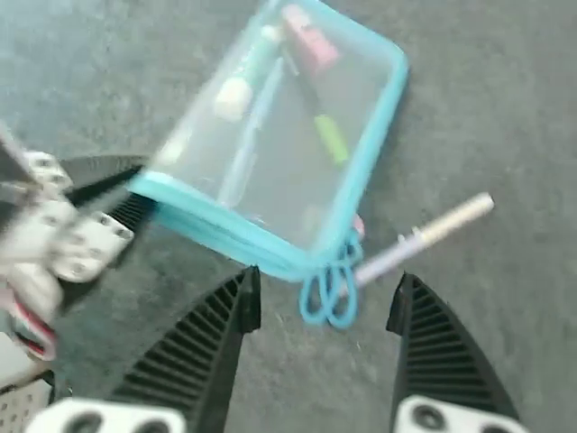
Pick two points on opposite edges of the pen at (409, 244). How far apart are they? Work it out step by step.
Real size ≈ 12.7 cm
Edge pixels: (354, 277), (491, 197)
Size in the image = √((491 - 354)² + (277 - 197)²) = 159 px
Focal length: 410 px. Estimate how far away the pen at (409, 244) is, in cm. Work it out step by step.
Distance from the camera = focal length × real size / size in the image = 410 × 12.7 / 159 = 32.7 cm
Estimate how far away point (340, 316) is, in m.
0.303
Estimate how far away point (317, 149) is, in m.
0.319
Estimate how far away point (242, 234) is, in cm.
24.7
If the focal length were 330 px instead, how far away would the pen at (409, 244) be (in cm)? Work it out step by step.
Distance from the camera = focal length × real size / size in the image = 330 × 12.7 / 159 = 26.4 cm
